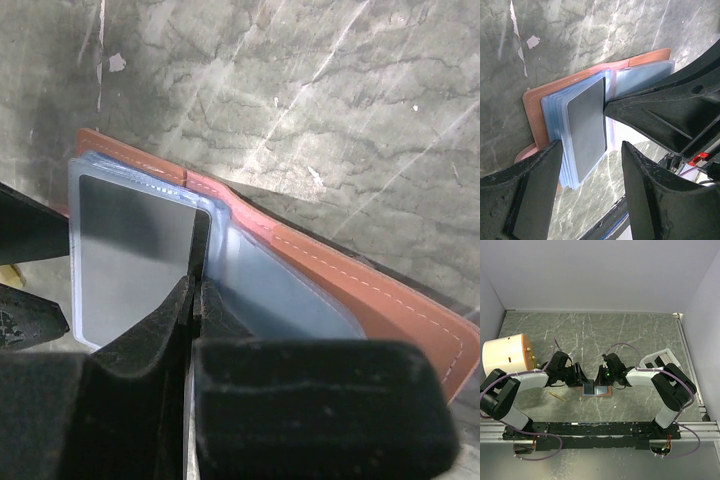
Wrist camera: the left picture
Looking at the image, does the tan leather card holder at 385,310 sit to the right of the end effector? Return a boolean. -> True
